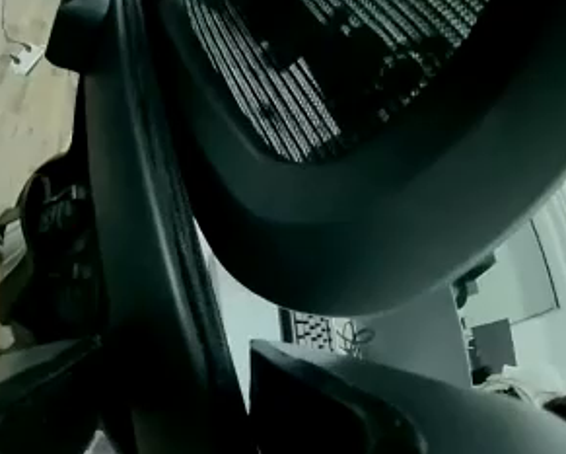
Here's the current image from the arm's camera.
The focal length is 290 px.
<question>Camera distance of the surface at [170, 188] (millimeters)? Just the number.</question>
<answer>92</answer>
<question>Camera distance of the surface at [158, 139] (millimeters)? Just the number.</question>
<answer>92</answer>
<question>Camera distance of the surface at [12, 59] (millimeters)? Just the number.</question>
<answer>813</answer>
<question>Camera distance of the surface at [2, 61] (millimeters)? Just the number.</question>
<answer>768</answer>
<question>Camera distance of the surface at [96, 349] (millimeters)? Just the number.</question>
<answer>87</answer>
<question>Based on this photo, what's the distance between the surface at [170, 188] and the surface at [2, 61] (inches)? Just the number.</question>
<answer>59.8</answer>
